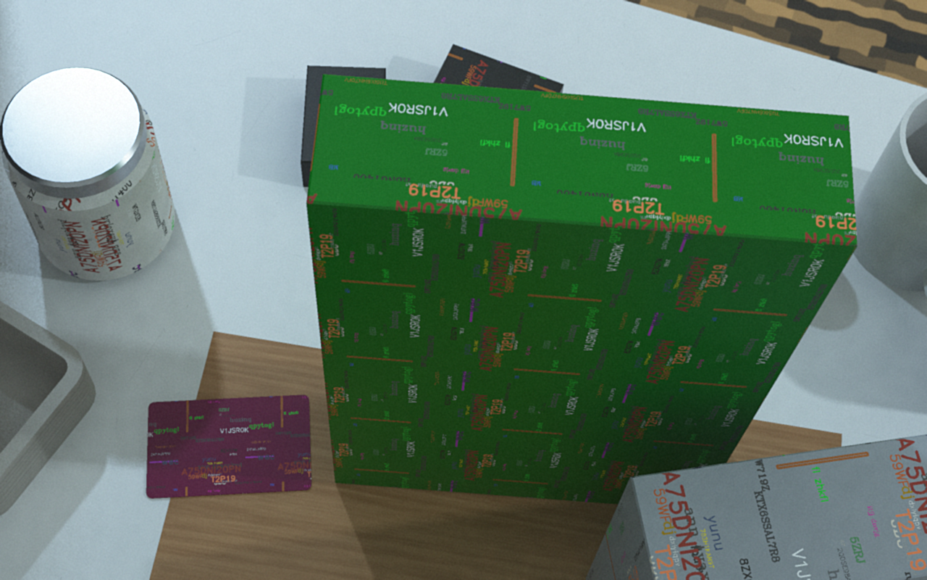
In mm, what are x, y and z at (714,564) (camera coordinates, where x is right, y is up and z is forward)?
(102, -112, 598)

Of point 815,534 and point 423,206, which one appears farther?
point 815,534

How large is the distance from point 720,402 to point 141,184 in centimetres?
31.9

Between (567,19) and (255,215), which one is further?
(567,19)

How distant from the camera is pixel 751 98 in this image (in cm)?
89.3

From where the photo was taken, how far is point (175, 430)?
78.1cm

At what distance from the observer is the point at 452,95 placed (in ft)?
1.734

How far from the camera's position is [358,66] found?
89.1cm

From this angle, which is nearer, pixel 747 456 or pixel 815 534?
pixel 815 534

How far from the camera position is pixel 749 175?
20.44 inches

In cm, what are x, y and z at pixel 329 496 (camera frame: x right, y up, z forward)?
(-7.0, -10.8, 76.9)

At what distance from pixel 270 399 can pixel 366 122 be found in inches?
11.89

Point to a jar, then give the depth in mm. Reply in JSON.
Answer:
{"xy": [87, 172], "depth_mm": 729}

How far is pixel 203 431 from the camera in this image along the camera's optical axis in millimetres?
781

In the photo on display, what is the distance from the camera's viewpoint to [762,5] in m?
1.817

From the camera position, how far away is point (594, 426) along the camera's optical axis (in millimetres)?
676

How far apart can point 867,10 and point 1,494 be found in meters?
1.382

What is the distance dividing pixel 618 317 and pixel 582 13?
0.390 metres
